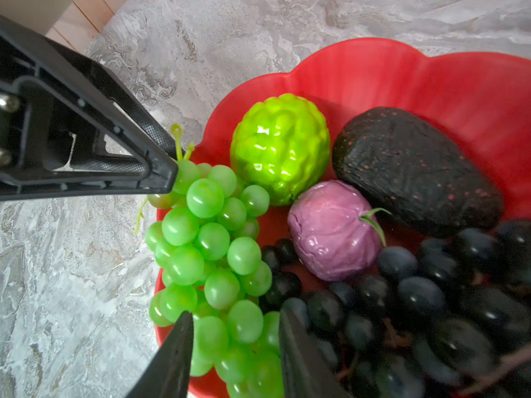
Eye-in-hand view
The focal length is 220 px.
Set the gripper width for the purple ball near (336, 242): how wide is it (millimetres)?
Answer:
Roughly 40mm
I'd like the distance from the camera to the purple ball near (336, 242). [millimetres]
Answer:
Roughly 120mm
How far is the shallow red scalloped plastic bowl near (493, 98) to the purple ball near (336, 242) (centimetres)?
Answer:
Roughly 12.0cm
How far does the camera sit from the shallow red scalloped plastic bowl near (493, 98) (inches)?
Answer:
Roughly 5.0in
